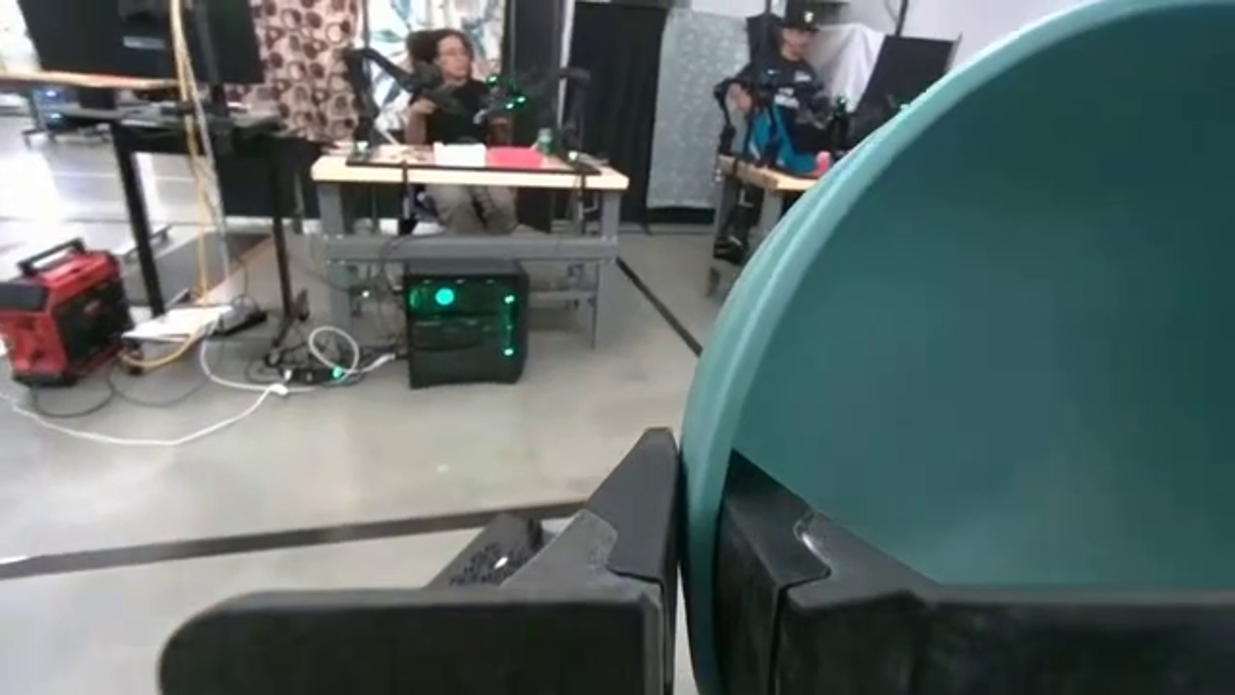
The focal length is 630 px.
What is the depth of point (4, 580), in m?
1.46
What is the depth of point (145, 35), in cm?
211.4
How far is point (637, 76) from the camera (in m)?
3.62
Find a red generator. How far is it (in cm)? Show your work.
Location: (62, 307)
Endpoints: (44, 251), (83, 374)
Apparent span = √((83 − 44)² + (374 − 251)²) = 129 px
Physical span ≈ 46.9 cm
Distance = focal length × physical span / apparent span = 630 × 46.9 / 129 = 229.0 cm
